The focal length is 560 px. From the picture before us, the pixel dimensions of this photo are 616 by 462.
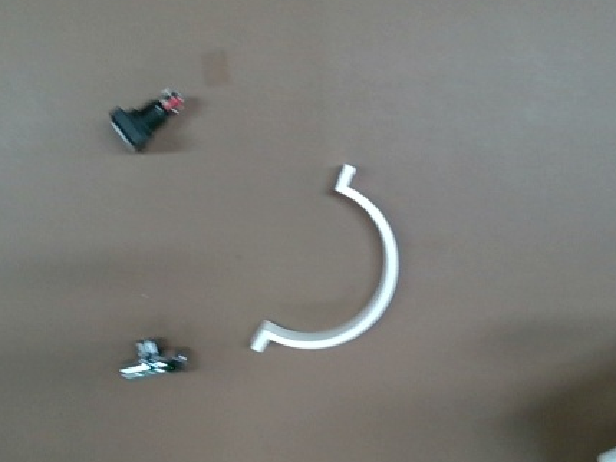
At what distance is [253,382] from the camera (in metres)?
0.55

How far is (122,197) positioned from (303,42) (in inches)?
8.61

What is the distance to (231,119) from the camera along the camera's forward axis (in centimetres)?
51.9

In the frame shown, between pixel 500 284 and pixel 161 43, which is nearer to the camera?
pixel 161 43

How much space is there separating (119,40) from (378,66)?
234 mm

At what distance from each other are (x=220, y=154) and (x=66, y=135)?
0.14m

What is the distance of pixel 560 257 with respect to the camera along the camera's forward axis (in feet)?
1.78

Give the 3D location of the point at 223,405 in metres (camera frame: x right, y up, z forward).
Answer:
(-0.086, -0.178, 0.550)

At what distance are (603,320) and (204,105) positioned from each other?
0.43 metres

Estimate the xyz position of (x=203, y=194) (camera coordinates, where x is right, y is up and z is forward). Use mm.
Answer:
(-99, 34, 525)

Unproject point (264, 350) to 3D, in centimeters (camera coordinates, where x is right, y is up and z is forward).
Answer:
(-4.3, -12.0, 54.5)

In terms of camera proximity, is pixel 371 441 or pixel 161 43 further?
pixel 371 441

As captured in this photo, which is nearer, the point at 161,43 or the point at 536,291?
the point at 161,43

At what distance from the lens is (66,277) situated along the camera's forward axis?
0.53 meters

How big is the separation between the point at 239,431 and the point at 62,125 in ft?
1.13

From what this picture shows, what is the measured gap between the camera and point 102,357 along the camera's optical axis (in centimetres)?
54.0

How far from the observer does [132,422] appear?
1.800 ft

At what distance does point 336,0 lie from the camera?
51.1 centimetres

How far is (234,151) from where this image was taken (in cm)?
52.2

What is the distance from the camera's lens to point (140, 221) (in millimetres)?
526

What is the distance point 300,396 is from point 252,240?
0.17 m
